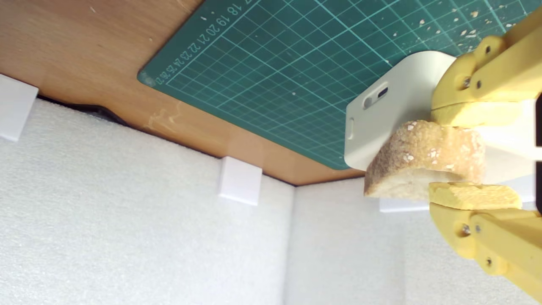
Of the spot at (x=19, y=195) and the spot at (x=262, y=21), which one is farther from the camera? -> The spot at (x=19, y=195) is the farther one.
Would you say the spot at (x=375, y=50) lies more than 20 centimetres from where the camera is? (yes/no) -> Yes
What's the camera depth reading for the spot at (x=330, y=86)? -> Somewhere near 29.5 centimetres.
